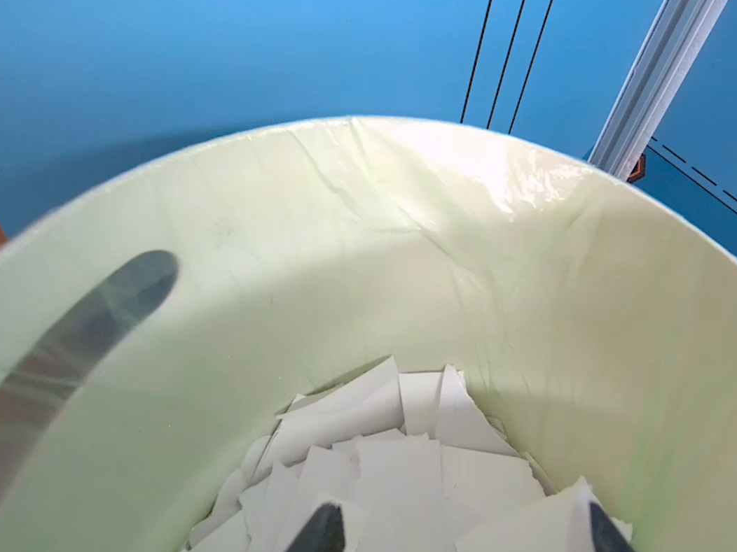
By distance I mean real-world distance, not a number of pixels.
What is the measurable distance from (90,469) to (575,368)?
8.41 inches

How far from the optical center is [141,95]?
0.281m

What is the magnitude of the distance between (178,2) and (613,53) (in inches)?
16.86

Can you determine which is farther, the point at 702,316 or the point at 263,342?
the point at 263,342

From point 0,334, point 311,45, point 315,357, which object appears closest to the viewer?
point 0,334

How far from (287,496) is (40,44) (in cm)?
25.3

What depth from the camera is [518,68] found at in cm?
41.3

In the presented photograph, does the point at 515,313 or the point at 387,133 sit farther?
the point at 515,313

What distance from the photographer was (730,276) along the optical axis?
0.163 meters

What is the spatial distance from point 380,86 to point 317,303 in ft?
0.594

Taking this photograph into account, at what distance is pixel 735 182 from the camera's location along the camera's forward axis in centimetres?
46.0

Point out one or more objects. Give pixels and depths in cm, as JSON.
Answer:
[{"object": "takeout receipts", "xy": [420, 481], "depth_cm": 30.4}]

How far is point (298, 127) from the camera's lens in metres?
0.187

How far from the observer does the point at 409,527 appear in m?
0.289

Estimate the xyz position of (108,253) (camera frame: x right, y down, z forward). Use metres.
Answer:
(-0.077, -0.007, 0.164)

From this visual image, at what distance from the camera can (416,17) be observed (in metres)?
0.328

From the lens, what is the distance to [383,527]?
28.8 cm

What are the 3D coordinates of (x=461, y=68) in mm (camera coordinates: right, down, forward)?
(78, -162, 379)
